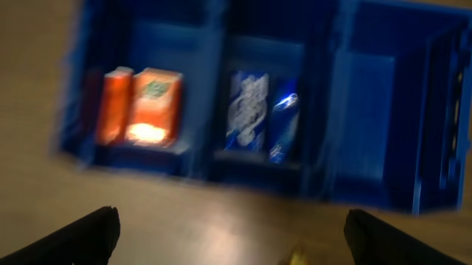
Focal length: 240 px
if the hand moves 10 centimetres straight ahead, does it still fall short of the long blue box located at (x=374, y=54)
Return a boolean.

true

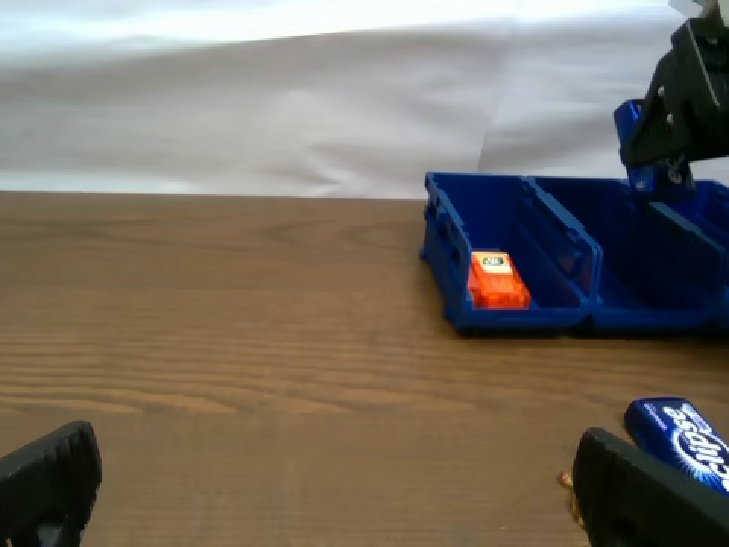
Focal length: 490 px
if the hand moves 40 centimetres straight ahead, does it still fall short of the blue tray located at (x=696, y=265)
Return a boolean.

false

